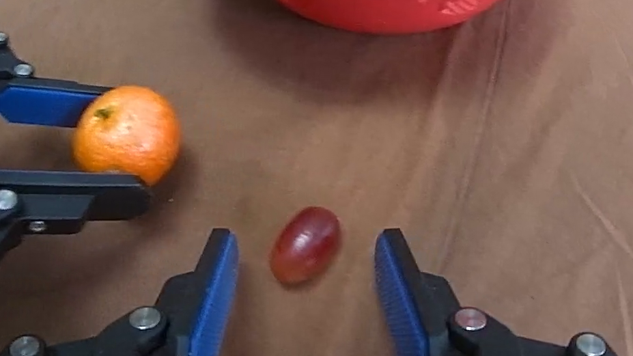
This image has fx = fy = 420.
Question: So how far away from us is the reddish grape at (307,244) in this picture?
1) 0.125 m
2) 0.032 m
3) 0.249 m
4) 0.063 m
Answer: 1

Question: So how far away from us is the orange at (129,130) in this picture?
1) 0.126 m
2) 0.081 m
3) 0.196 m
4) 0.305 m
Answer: 1

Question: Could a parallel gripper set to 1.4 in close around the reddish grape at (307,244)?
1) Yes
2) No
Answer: 1

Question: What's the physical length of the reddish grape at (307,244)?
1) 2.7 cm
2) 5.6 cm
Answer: 1

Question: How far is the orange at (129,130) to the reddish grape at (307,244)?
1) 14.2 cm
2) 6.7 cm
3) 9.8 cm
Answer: 2

